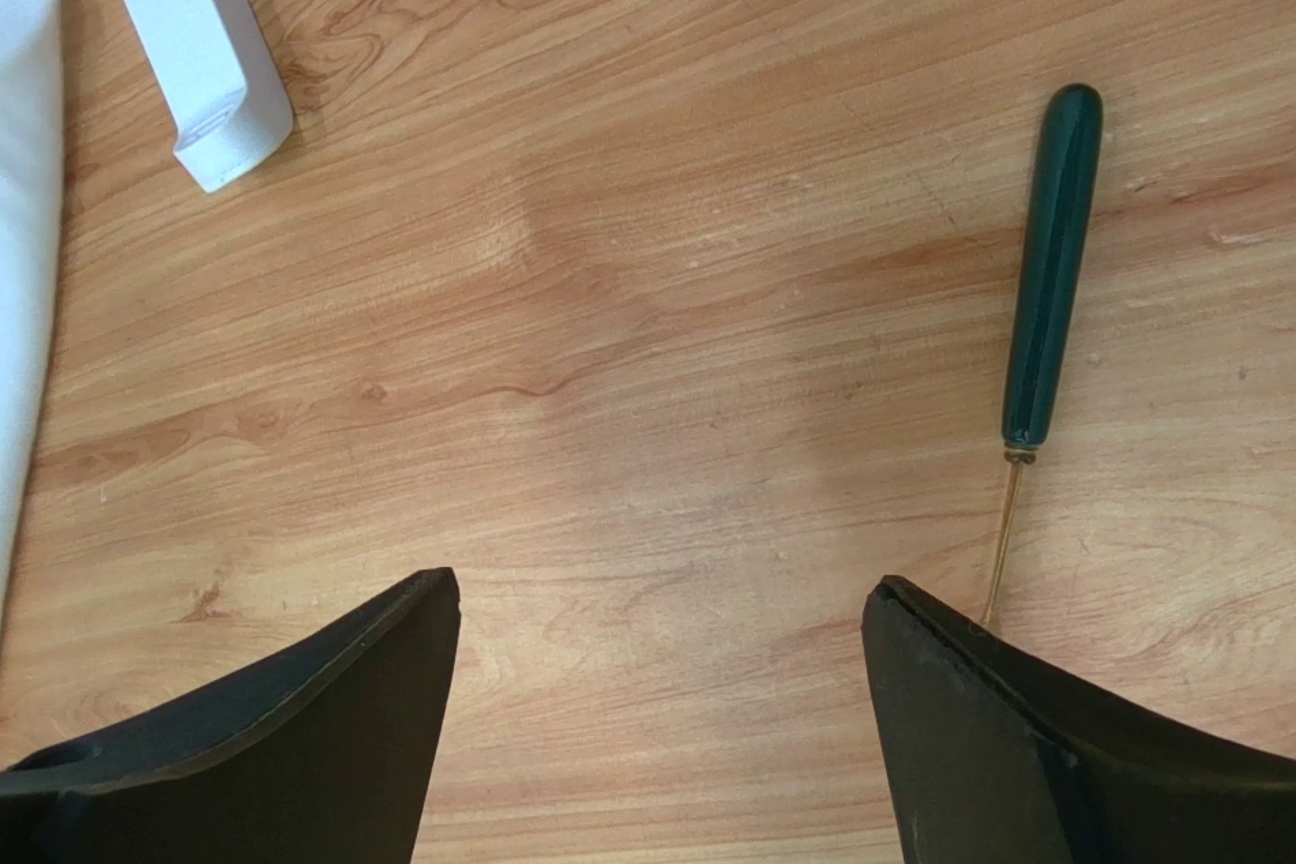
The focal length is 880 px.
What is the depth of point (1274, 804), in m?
0.05
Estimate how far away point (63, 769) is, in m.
0.07
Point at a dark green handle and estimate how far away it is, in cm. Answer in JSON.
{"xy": [1067, 154], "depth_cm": 19.6}
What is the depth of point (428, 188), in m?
0.27
